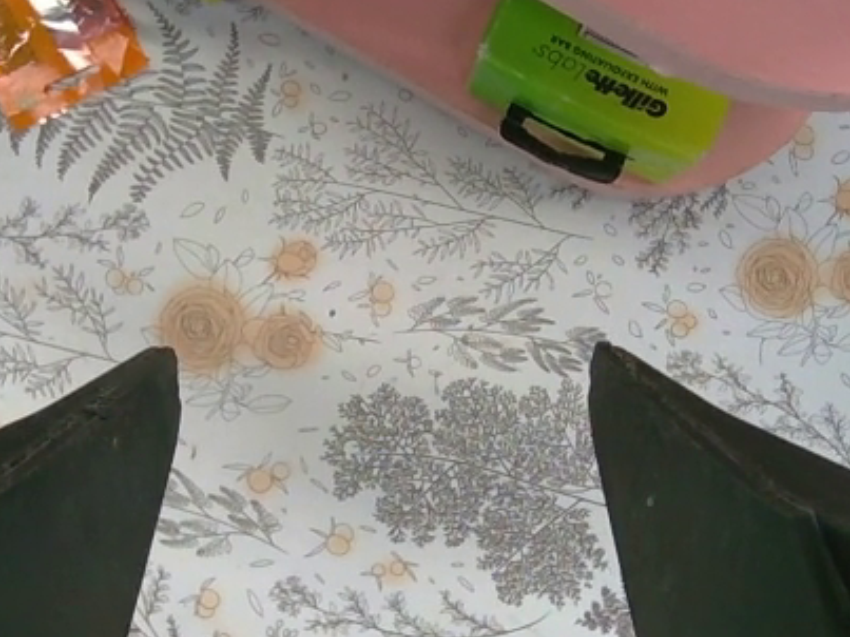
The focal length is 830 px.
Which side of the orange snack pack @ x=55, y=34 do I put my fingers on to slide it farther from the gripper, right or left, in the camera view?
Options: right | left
right

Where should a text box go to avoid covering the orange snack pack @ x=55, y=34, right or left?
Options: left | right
right

